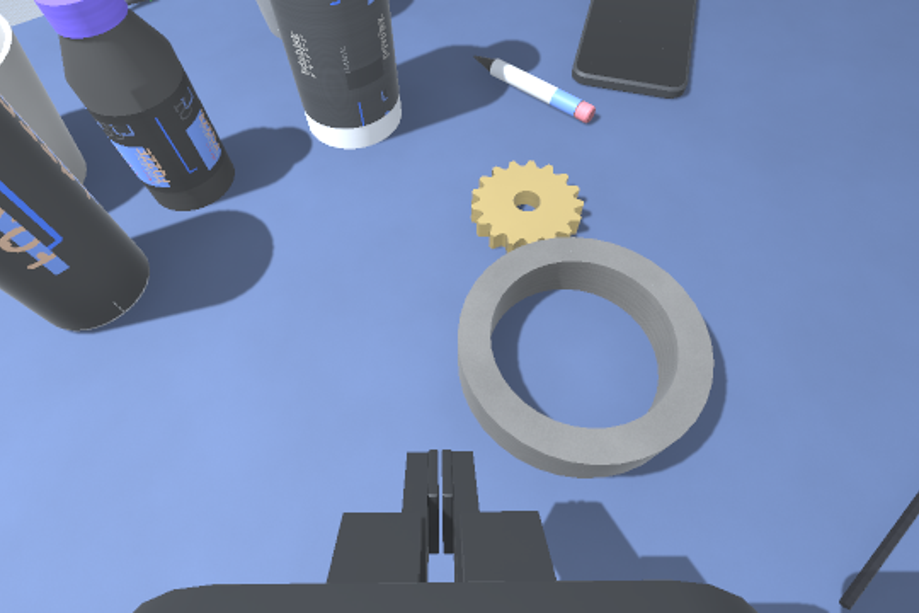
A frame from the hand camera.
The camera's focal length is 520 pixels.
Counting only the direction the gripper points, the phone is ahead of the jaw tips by 25.3 cm.
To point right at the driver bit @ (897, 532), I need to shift 17.0 cm to the right and 5.6 cm down.
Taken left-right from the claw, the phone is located 12.7 cm to the right.
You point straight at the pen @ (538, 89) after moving 6.1 cm to the right and 10.6 cm up.
